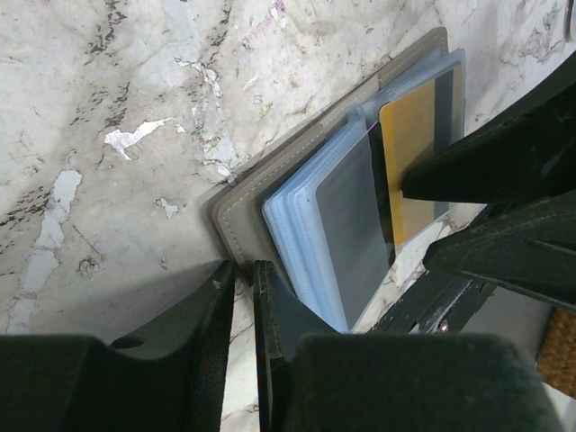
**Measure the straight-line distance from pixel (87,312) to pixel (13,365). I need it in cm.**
It comes to 9.4cm.

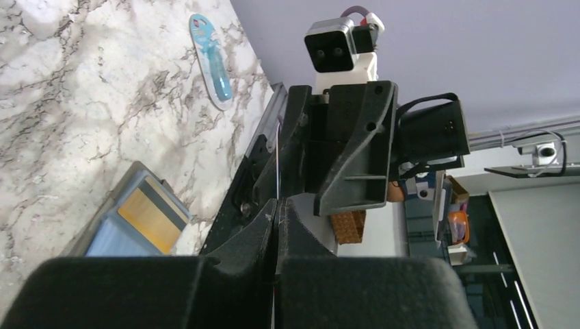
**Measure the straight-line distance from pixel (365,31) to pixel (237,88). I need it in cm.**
It comes to 39.5cm.

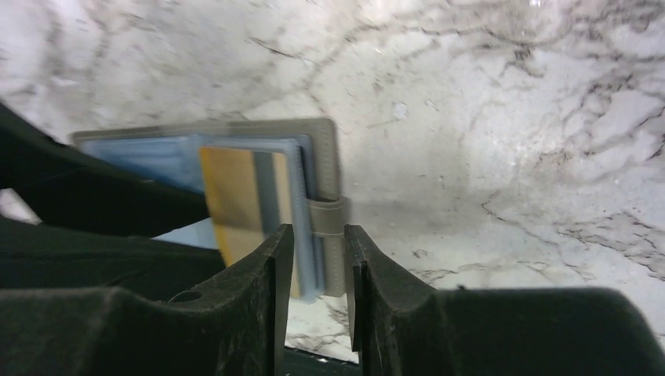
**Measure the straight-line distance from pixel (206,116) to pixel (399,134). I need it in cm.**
It comes to 10.6cm.

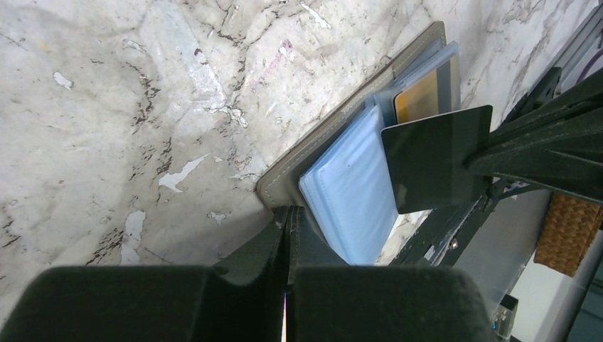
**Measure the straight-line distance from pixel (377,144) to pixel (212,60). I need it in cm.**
It comes to 9.7cm.

